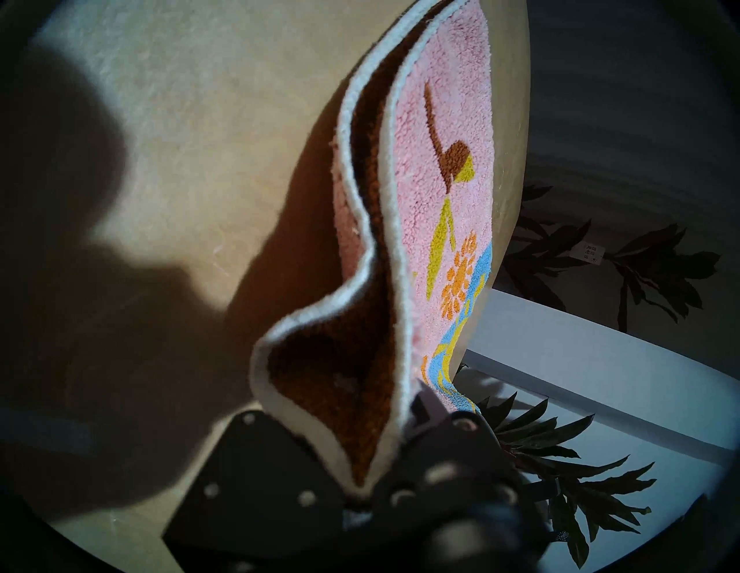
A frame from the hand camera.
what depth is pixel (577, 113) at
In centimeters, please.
Approximately 78.2cm
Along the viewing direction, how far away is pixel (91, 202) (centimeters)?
Approximately 4.7cm
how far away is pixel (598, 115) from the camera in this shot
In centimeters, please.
Approximately 74.1cm
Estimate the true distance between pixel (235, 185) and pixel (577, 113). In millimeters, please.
Approximately 1157mm
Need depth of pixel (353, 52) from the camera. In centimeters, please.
Approximately 9.0cm
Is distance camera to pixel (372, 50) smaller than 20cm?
Yes
